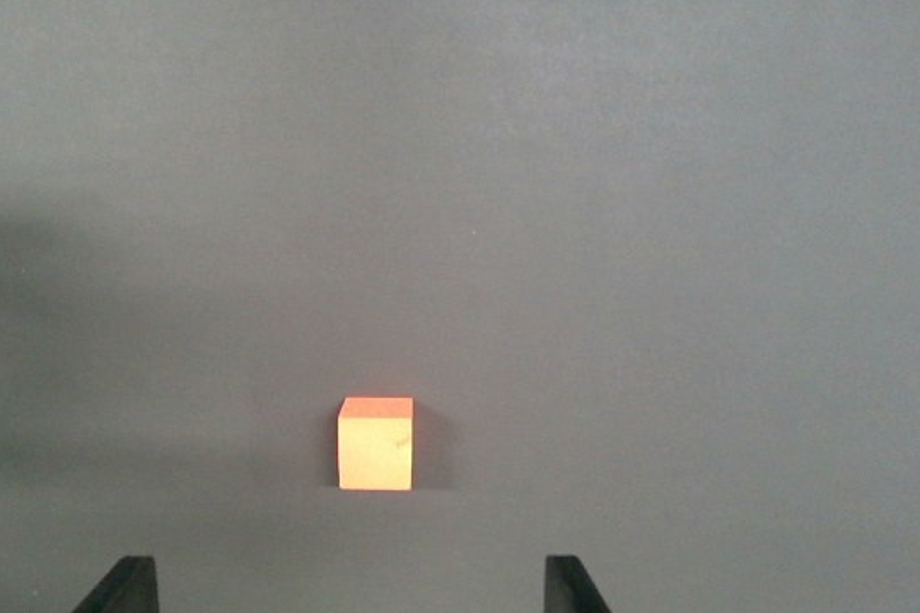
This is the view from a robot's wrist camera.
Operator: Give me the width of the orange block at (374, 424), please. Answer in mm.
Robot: 61 mm
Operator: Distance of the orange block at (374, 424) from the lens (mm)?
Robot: 543 mm
